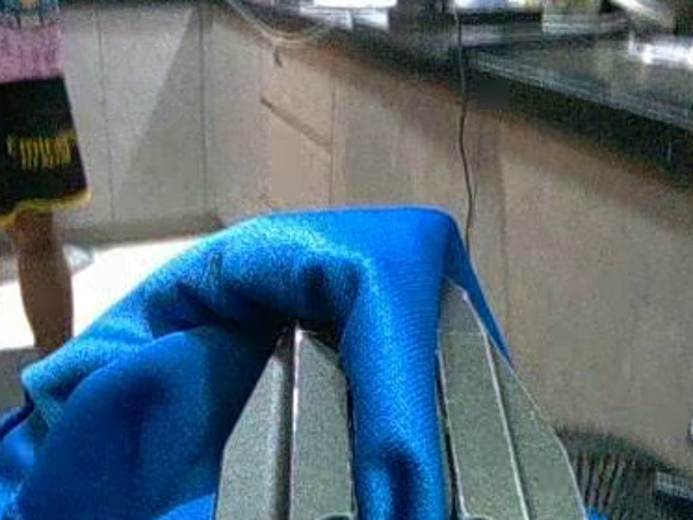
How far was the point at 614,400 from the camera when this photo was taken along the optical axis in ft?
2.469

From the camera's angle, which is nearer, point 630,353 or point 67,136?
point 630,353

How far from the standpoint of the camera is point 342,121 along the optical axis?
1.227 meters

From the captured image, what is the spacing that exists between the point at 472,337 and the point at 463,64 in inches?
32.58

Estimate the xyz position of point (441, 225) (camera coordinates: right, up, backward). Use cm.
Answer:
(1.3, 0.5, -10.5)

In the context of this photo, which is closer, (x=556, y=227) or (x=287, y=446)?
(x=287, y=446)

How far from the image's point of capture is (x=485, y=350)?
0.089m

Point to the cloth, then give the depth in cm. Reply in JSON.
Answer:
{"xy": [181, 405], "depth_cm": 10.5}

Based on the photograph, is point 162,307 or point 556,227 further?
point 556,227

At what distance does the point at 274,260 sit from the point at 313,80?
1.251 metres

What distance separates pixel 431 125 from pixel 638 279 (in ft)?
1.220

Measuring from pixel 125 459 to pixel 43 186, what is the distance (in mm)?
1105

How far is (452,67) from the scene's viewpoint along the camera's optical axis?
0.899 metres

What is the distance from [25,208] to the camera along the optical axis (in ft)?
3.667

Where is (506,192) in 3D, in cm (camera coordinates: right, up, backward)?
(17.9, 7.8, -86.8)

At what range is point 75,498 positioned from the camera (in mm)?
109

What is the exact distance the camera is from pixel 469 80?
0.886 metres

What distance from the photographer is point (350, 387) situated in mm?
82
